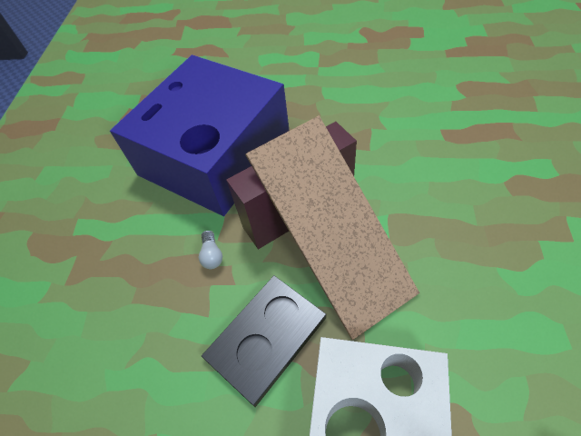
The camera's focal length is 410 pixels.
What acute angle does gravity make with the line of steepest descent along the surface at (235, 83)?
90°
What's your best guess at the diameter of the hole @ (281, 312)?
3.3 centimeters
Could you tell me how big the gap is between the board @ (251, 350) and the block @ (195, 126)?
10.1 centimeters
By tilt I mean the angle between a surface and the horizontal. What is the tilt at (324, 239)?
33°
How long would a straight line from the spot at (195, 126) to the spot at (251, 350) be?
24.1 centimeters
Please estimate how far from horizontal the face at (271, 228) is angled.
90°
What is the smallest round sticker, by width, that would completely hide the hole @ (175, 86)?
1.7 centimeters
